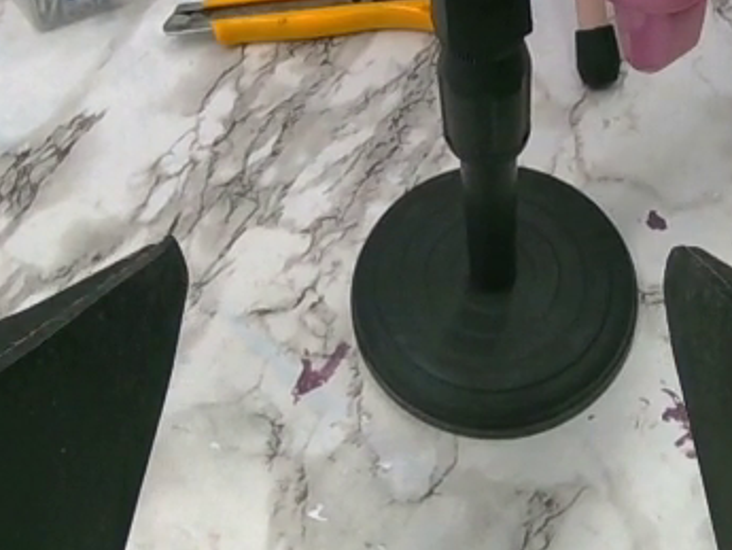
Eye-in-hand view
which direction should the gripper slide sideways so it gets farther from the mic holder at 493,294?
left
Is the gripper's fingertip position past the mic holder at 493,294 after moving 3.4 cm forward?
No
